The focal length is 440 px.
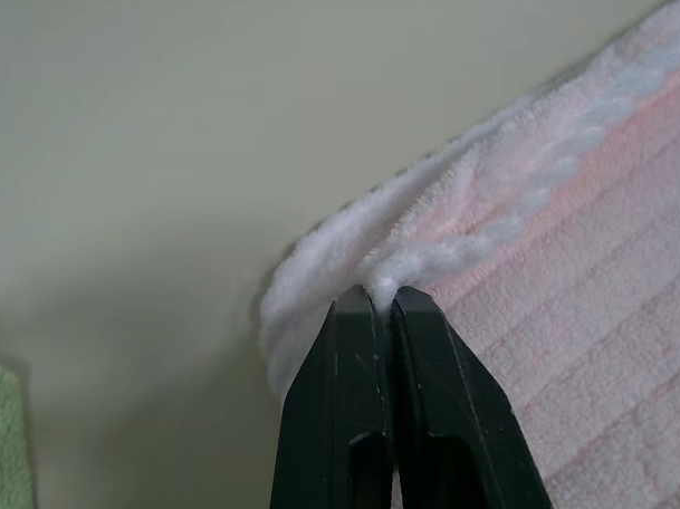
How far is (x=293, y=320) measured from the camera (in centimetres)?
11.2

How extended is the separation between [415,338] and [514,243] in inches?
1.90

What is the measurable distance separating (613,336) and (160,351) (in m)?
0.112

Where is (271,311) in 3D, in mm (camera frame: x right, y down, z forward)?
(-18, 15, 115)

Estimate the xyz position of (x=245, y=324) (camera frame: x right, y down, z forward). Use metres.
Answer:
(-0.025, 0.018, 0.114)

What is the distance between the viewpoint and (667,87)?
4.89 inches

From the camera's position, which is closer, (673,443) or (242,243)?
(673,443)

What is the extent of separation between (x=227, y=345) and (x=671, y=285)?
0.110m

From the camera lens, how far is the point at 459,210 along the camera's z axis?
10.7 centimetres

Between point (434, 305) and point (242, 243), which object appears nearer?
point (434, 305)

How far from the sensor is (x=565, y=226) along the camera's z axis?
0.109 metres

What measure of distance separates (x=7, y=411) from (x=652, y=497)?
5.87 inches

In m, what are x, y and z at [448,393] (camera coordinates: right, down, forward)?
(0.016, 0.020, 0.063)

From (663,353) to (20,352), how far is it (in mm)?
162

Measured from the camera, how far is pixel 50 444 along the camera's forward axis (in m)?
0.108

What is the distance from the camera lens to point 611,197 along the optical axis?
0.372 feet

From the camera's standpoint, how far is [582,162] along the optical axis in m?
0.115

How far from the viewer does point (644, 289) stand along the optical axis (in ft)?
0.345

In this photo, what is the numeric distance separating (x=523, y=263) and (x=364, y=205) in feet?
0.141

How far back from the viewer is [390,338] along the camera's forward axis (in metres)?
0.079
